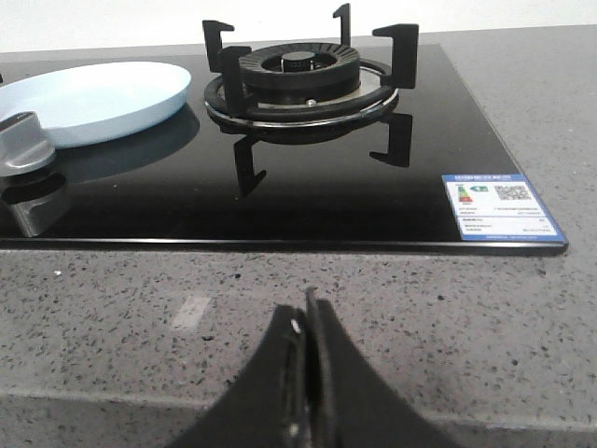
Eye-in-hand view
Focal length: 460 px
What is the distance between the camera and the spot at pixel (433, 351)?
=> 6.8 inches
Now determine: the spot at pixel (79, 315) or the spot at pixel (433, 371), which is farther from the camera?
=> The spot at pixel (79, 315)
Estimate how far from the lens the spot at pixel (423, 264) is.
=> 8.5 inches
What's the distance to the spot at pixel (408, 312) from the camera position?
=> 7.5 inches
Give me the range from the camera to the spot at pixel (329, 235).
=> 9.1 inches
Distance of the spot at pixel (246, 236) from the lens?
=> 9.3 inches
